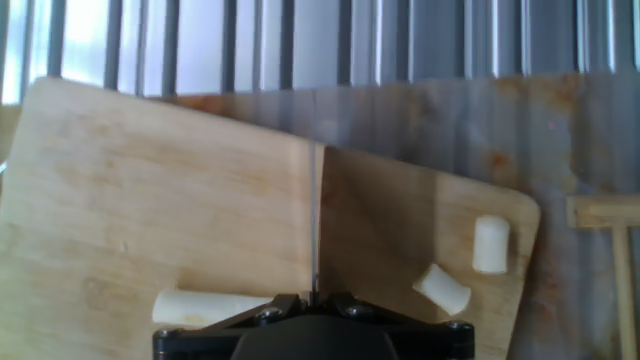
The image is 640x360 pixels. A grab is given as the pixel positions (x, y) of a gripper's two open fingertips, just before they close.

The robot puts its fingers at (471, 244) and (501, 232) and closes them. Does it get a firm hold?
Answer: No

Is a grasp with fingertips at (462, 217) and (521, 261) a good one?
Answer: Yes

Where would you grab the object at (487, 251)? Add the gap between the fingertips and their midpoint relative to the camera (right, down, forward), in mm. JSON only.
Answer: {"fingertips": [[455, 241], [520, 246]], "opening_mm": 40, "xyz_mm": [102, 42, 280]}

